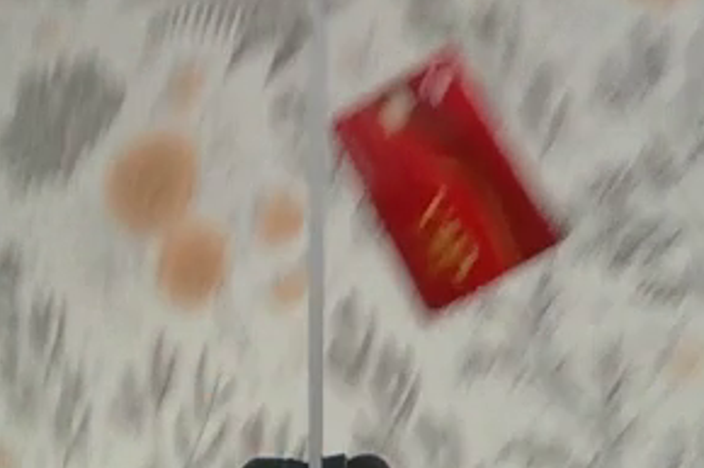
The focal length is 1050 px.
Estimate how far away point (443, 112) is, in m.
0.373
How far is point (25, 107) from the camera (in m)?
0.445
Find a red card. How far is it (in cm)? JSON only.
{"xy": [457, 209], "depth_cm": 35.7}
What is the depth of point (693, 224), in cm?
32.7
